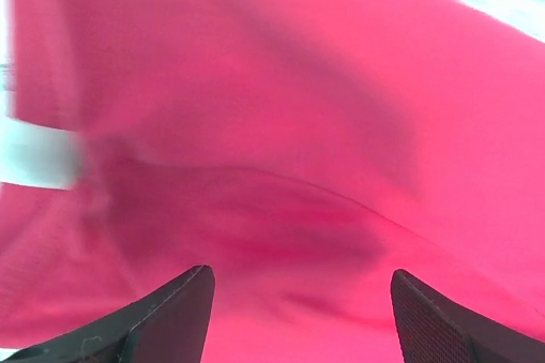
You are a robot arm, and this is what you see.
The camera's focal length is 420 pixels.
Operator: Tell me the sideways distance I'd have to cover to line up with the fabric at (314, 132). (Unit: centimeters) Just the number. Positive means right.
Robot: +0.6
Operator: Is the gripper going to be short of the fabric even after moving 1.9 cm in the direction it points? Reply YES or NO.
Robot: YES
